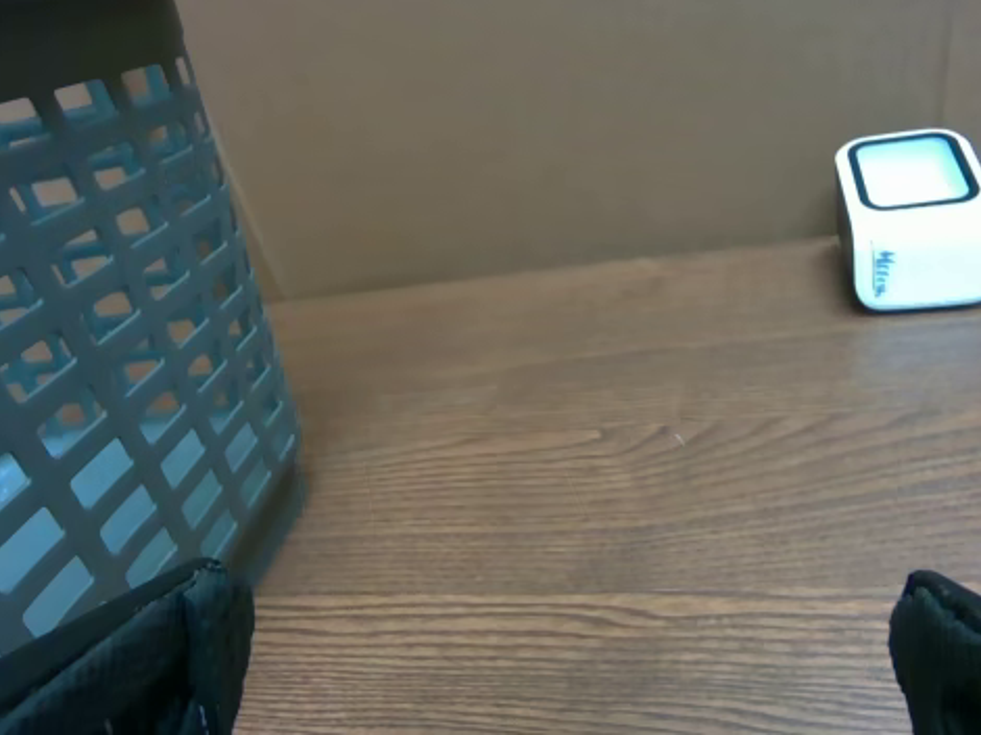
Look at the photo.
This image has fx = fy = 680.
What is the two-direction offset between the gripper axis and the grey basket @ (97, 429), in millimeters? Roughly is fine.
164 left and 52 down
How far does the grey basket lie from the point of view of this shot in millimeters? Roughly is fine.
234
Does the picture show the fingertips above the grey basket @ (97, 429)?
no
